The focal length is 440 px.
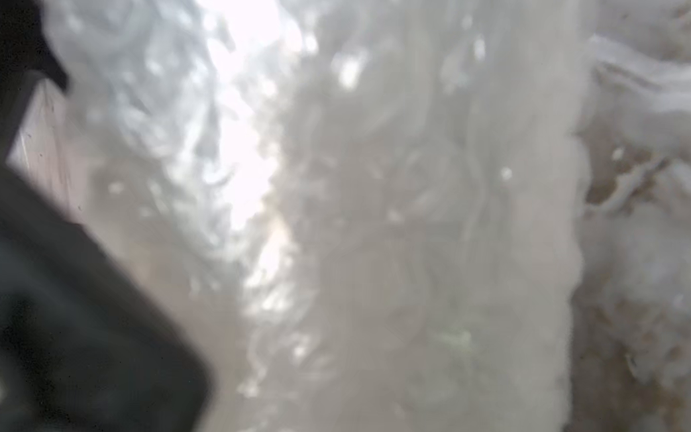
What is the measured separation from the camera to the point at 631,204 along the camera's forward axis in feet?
0.247

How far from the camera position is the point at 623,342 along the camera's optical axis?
0.253 ft

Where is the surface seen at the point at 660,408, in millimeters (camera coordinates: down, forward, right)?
(32, 74, 55)

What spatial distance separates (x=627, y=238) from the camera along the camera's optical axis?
0.076 metres

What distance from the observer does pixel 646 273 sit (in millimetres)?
74

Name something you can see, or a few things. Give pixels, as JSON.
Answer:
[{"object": "bubble wrap", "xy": [415, 286]}]

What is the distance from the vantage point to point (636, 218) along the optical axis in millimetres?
75

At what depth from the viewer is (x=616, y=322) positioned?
0.256 ft

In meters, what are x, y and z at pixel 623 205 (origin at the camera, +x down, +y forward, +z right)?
(-0.001, 0.076, 0.048)

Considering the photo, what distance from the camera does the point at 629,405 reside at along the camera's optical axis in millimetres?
77

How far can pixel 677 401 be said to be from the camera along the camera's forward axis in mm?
72
